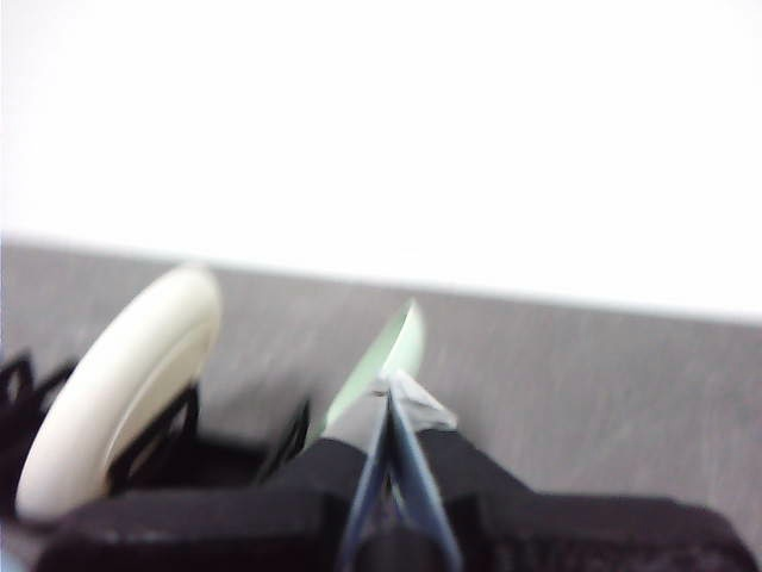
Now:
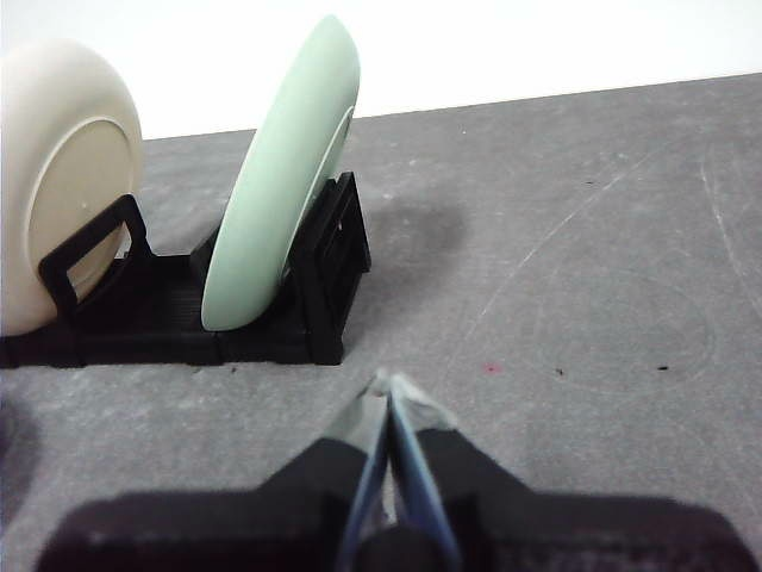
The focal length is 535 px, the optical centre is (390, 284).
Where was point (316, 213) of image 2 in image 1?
hidden
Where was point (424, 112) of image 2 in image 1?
[458, 296]
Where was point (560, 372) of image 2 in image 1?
out of view
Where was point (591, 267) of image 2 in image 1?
hidden
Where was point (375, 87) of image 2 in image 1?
[419, 266]
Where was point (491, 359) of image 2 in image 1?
out of view
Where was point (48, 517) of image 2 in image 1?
out of view
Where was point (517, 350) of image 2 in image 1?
out of view
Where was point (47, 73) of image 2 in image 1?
[166, 314]
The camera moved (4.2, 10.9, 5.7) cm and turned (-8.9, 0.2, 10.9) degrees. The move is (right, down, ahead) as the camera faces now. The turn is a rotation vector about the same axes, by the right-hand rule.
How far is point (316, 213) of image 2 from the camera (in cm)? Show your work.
Same point in image 1: hidden, so can't triangulate
Depth by eye ≈ 30.7 cm
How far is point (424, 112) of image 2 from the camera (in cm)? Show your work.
Same point in image 1: (458, 296)
Lens distortion: small
With the camera's turn undone = (458, 296) rotated by (8.9, -0.2, -10.9) degrees = (450, 200)
Disparity in y = 200 - 112 = 88 px
Pixels from centre = 200 - 284 = -84 px
Depth = (focal length × move down - pixels from centre × move ahead) / disparity = (535 × 10.9 - (-84) × 5.7) / 88 = (5831.5 - (-478.8)) / 88 = 6310.3 / 88 = 71.7 cm
